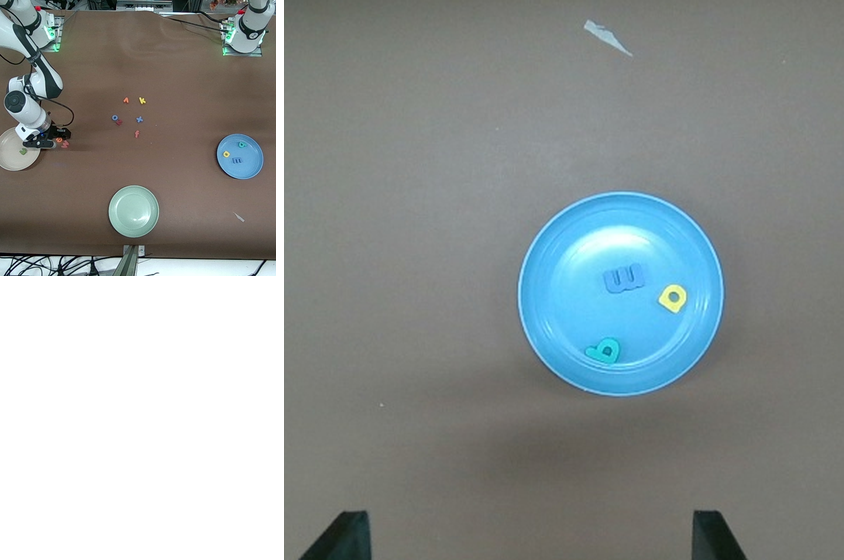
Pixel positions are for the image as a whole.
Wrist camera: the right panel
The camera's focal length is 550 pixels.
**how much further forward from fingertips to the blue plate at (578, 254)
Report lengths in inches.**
15.2 in

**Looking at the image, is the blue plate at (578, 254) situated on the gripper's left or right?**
right

